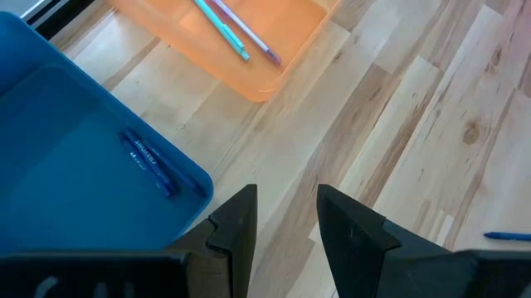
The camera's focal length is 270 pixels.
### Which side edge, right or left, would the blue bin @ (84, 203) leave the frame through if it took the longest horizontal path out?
Right.

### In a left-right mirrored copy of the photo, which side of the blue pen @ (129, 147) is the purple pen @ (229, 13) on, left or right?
Left.

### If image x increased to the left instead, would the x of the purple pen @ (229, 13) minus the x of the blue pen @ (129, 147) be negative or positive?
Negative.

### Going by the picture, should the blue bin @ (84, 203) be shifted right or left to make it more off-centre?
Left.

